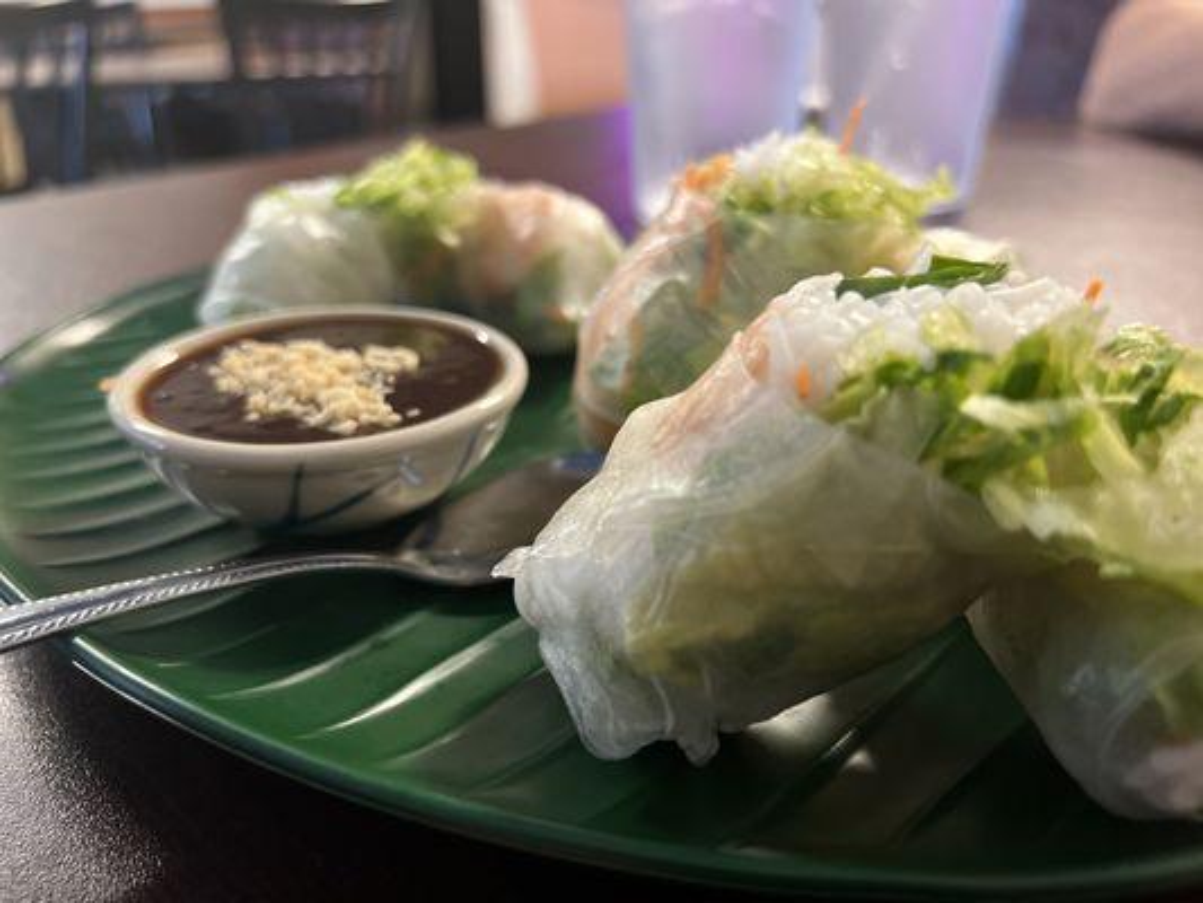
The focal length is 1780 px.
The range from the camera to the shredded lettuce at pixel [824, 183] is 0.36 m.
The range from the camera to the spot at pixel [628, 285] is 0.37 m.
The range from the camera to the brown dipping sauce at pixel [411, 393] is 0.36 m.
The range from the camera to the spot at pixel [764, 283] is 0.36 m.
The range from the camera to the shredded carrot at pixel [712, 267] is 0.36 m.
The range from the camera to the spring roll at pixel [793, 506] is 0.26 m.
